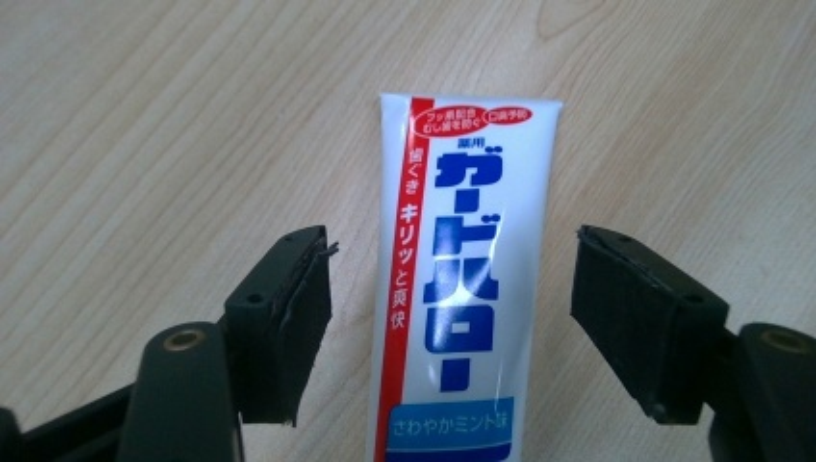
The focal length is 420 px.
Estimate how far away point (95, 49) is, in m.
0.163
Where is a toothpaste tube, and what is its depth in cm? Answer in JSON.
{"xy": [466, 145], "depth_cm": 12.7}
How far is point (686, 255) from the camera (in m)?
0.136
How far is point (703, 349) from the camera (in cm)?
6.9
